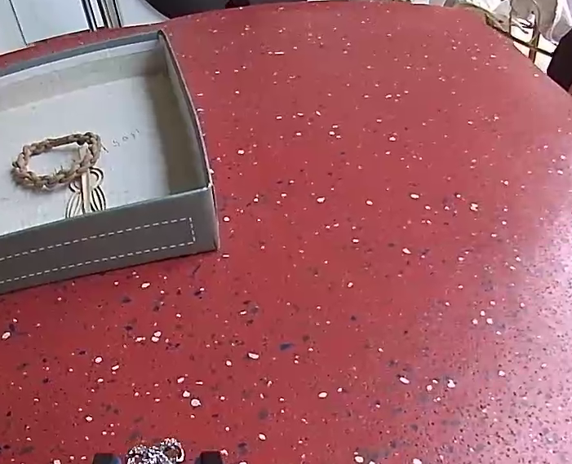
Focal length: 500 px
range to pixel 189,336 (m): 0.197
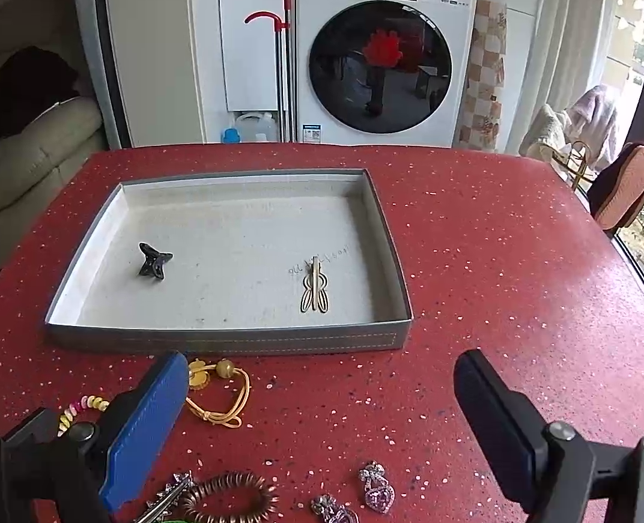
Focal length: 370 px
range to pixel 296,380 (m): 0.257
